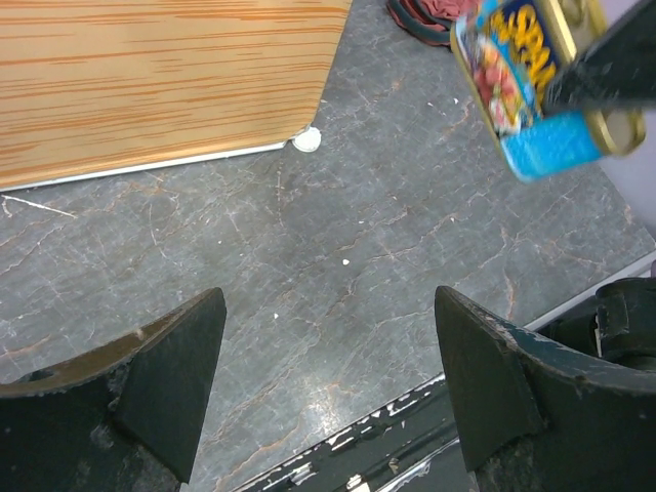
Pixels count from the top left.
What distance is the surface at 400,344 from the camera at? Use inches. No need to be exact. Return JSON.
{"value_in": 17}
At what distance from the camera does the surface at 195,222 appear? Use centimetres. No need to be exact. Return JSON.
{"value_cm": 42}
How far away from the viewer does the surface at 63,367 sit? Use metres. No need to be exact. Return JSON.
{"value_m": 0.08}
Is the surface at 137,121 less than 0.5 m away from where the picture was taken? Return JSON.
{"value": true}
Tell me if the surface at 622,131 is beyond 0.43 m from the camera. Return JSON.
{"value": false}
